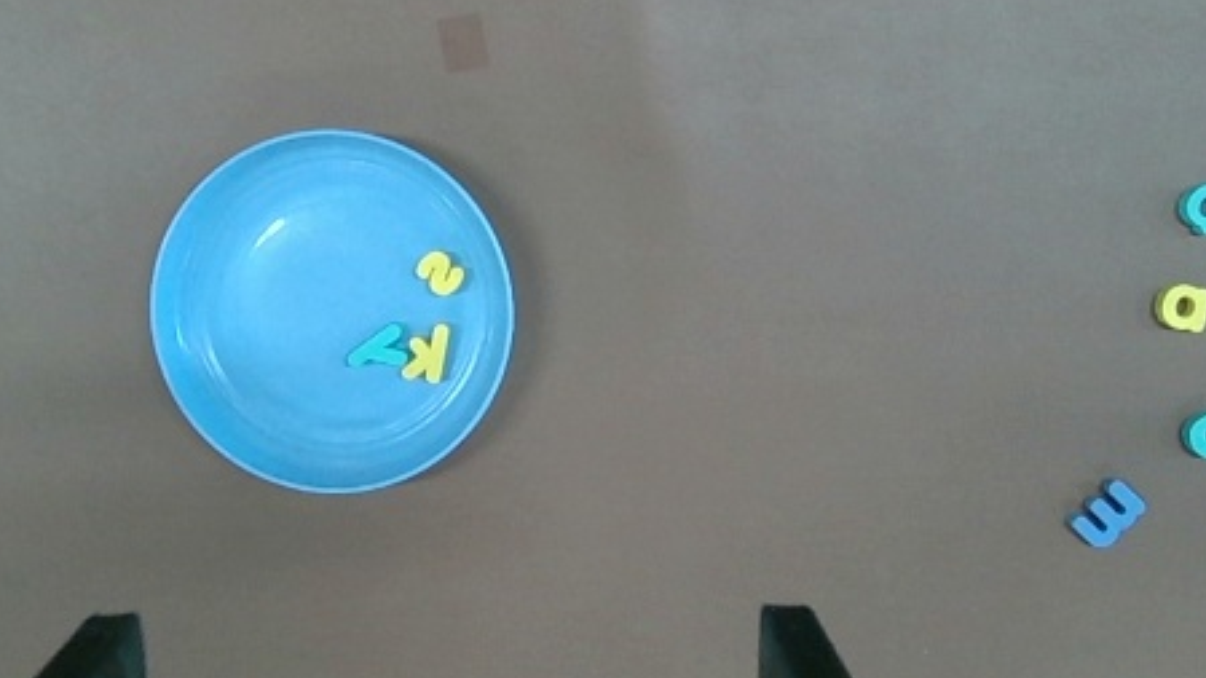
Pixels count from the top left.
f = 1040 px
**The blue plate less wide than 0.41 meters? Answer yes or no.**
yes

